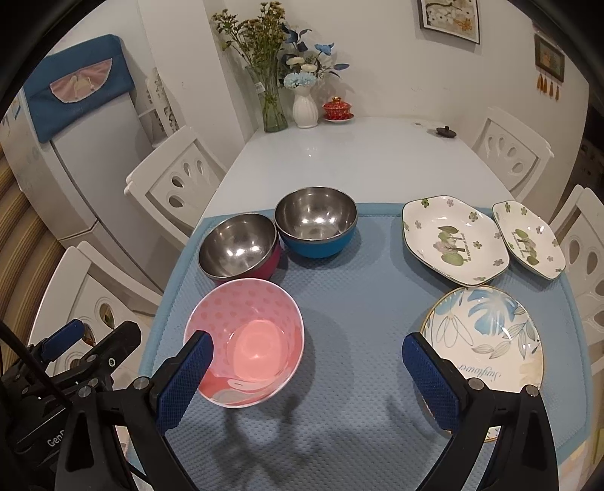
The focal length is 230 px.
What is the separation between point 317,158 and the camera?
561 millimetres

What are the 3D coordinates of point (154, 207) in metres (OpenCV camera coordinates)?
(-0.328, -0.133, 0.432)

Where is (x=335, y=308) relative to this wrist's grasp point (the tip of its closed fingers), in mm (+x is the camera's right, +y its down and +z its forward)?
(41, 15, 162)

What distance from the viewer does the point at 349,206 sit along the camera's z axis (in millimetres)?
327

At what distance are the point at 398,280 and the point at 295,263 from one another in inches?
5.87

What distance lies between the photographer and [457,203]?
33.9cm

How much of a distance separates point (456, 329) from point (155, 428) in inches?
11.90

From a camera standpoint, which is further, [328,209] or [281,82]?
[281,82]

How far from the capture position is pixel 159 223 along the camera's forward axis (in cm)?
44.3

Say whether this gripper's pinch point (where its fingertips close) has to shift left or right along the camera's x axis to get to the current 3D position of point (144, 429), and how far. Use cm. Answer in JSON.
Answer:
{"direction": "left", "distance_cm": 4.9}

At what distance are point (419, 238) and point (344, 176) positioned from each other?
0.234 meters

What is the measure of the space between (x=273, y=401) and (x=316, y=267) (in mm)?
189

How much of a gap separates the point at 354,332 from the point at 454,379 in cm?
20.4

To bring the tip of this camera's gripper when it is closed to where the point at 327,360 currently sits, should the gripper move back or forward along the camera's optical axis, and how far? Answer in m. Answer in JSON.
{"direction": "forward", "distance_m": 0.123}

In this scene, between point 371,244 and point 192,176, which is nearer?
point 371,244

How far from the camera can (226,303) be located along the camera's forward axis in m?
0.270

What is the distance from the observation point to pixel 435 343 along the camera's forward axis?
23.1 centimetres

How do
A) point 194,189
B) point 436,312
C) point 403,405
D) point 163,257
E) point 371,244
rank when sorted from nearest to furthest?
point 403,405 → point 436,312 → point 371,244 → point 194,189 → point 163,257

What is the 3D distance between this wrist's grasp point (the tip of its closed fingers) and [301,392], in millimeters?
146

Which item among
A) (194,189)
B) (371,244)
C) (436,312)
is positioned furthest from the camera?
(194,189)

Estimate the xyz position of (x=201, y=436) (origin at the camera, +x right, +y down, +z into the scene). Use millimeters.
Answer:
(-122, 203, 207)

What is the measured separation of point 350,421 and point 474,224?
0.360m

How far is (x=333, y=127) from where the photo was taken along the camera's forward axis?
2.284 ft

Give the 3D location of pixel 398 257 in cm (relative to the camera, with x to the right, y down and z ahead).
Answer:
(14.0, -1.5, 32.3)

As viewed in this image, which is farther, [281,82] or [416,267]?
[281,82]

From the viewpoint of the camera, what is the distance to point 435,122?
27.27 inches

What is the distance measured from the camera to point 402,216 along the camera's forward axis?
1.075 feet
